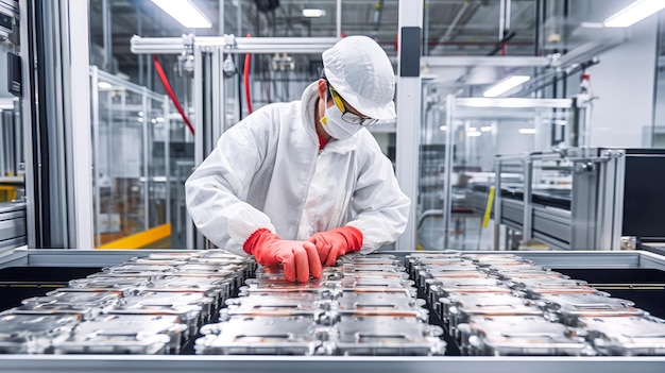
**Depth check: is the red cable @ column 171, row 92 in front of the coverall sleeve @ column 231, row 185 from the camera's point of view? Write 1 for yes and 0 for no.**
0

**I'd like to know which is nearer the camera: the red glove @ column 284, row 254 or the white hard hat. Answer in a sentence.**
Comparing how far the red glove @ column 284, row 254 and the white hard hat are from the camera, the nearer is the red glove.

**Say the depth of the silver battery cell @ column 521, row 337. (Unit: centimetres) Answer in a sentence.**
The camera sees the silver battery cell @ column 521, row 337 at a depth of 97 centimeters.

**Could you estimate how far pixel column 16, row 61 is from the camera? (Unit: centimetres) Answer in a sentence.**
Pixel column 16, row 61 has a depth from the camera of 160 centimeters.

